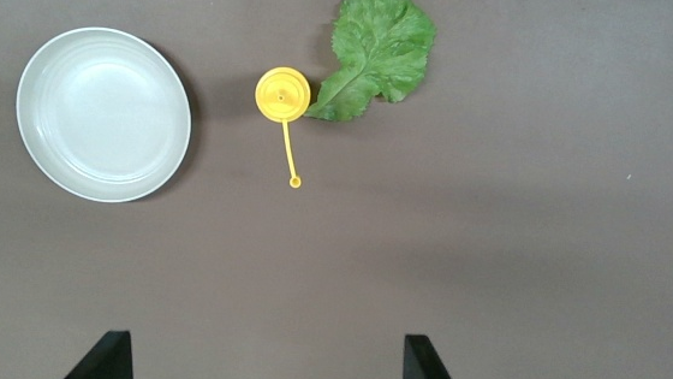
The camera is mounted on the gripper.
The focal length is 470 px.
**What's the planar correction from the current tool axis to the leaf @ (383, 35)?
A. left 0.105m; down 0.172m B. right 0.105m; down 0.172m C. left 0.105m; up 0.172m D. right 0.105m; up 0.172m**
D

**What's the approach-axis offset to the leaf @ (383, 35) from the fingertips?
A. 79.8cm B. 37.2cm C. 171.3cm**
B

